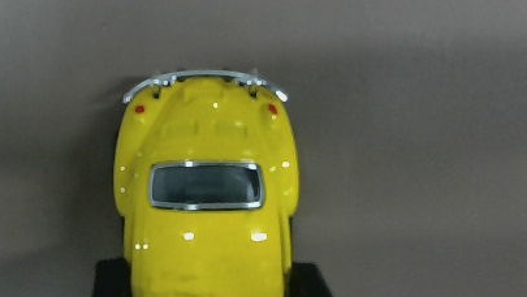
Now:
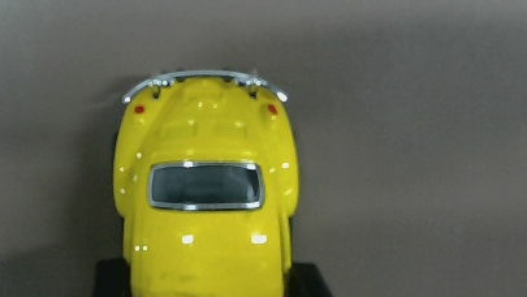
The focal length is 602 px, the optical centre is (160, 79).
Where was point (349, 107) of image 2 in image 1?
out of view
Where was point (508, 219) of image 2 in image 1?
[505, 43]
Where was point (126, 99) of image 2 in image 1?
moved
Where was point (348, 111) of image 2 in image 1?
out of view
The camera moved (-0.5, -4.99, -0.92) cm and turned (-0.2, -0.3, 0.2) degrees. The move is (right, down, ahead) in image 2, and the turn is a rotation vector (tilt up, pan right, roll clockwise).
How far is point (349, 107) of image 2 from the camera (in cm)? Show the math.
Same point in image 1: out of view, so can't triangulate
Depth by eye ≈ 16.6 cm
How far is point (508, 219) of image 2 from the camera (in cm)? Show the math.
Same point in image 1: (505, 43)
Lens distortion: small
Without the rotation = (505, 43) rotated by (0.2, 0.3, -0.2) degrees = (509, 40)
Disparity in y = 40 − 219 = -179 px
Pixels from centre = 40 − 79 = -39 px
Depth = (focal length × move down − pixels from centre × move ahead) / disparity = (602 × (-4.99) − (-39) × (-0.92)) / (-179) = (-3003.98 − 35.88) / (-179) = -3039.86 / (-179) = 17.0 cm
